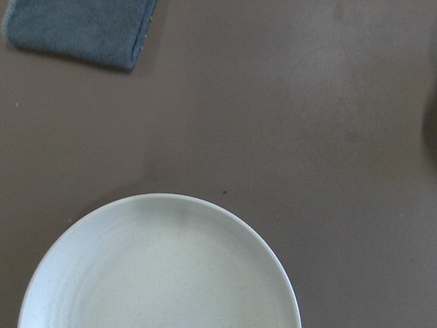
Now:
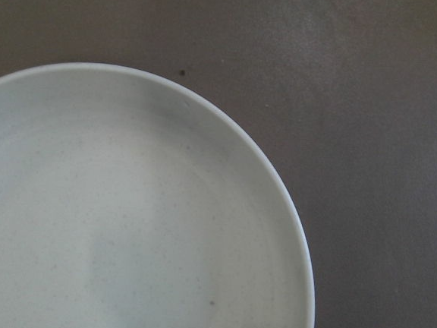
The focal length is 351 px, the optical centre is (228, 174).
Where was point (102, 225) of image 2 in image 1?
[170, 288]
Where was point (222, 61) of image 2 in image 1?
[250, 186]
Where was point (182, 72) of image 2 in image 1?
[224, 192]
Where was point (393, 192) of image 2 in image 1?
[355, 277]
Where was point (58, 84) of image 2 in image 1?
[152, 203]
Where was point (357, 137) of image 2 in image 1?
[334, 240]
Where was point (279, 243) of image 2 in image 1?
[282, 309]
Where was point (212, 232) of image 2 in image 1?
[240, 297]
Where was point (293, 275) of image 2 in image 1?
out of view
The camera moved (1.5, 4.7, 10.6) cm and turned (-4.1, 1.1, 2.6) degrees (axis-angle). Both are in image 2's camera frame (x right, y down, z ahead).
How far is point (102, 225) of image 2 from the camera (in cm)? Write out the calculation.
Match in image 1: (170, 288)
Lens distortion: small
Without the rotation = (170, 288) rotated by (4.1, -1.1, -2.6) degrees = (169, 264)
Shift in x = 169 - 102 = 67 px
Pixels from centre = 169 - 228 = -59 px
Depth = (focal length * move right - pixels from centre * move ahead) / shift = (351 * 1.5 - (-59) * 10.6) / 67 = (526.5 - (-625.4)) / 67 = 1151.9 / 67 = 17.2 cm
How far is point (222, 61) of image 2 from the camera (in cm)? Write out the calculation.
Match in image 1: (250, 186)
Lens distortion: small
Without the rotation = (250, 186) rotated by (4.1, -1.1, -2.6) degrees = (243, 160)
Shift in y = 160 - 61 = 99 px
Pixels from centre = 160 - 174 = -14 px
Depth = (focal length * move down - pixels from centre * move ahead) / shift = (351 * 4.7 - (-14) * 10.6) / 99 = (1649.7 - (-148.4)) / 99 = 1798.1 / 99 = 18.2 cm
